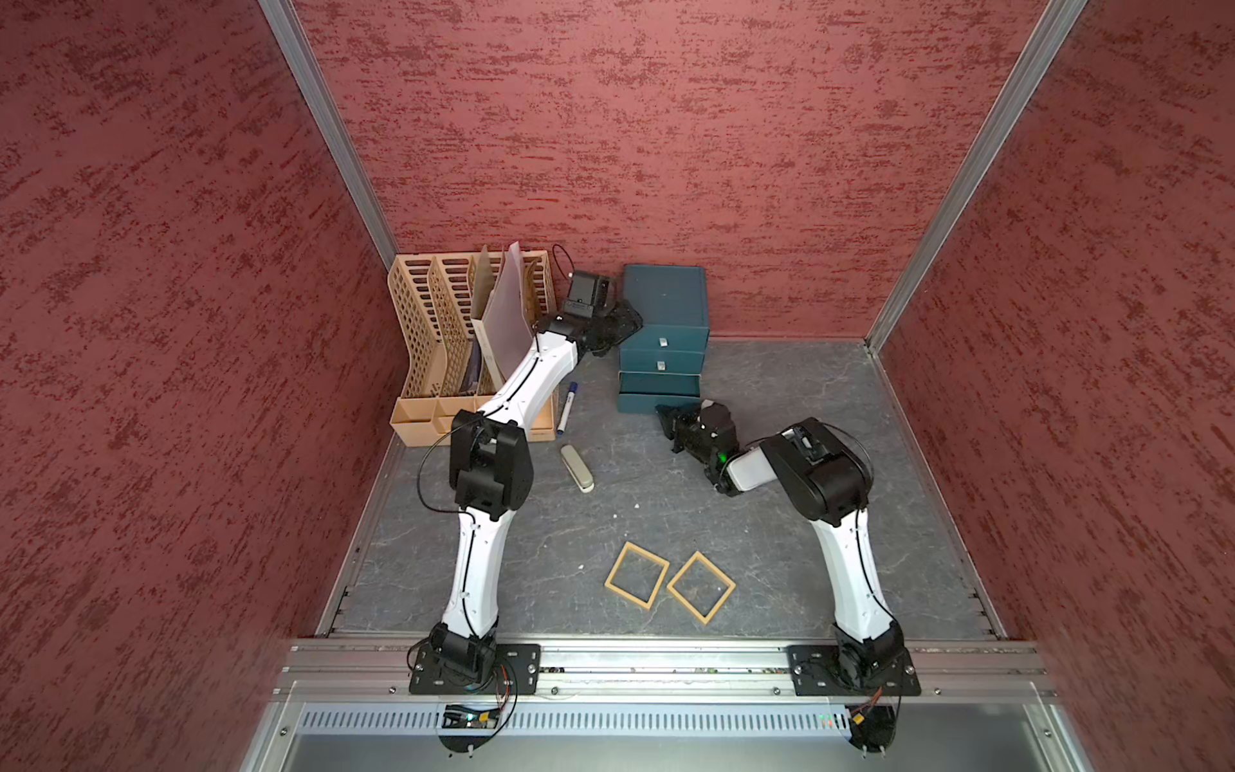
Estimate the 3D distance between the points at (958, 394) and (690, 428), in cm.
55.9
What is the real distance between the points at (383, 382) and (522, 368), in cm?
57.5
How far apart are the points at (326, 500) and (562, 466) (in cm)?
43.7
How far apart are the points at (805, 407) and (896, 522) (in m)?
0.31
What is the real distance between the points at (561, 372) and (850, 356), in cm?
85.0
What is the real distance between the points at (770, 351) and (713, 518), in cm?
49.7
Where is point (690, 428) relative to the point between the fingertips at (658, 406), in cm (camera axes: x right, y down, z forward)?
6.0, 3.8, -10.3
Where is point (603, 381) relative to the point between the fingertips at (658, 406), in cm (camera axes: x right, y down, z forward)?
-12.9, -5.7, 9.3
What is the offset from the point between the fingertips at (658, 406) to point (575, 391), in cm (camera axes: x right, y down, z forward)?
-19.6, -3.4, 6.9
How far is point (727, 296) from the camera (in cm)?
116.5
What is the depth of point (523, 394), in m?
0.62
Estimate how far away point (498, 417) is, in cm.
58.7
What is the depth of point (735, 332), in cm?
126.0
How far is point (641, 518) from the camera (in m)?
0.93
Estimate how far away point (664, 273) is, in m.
1.07
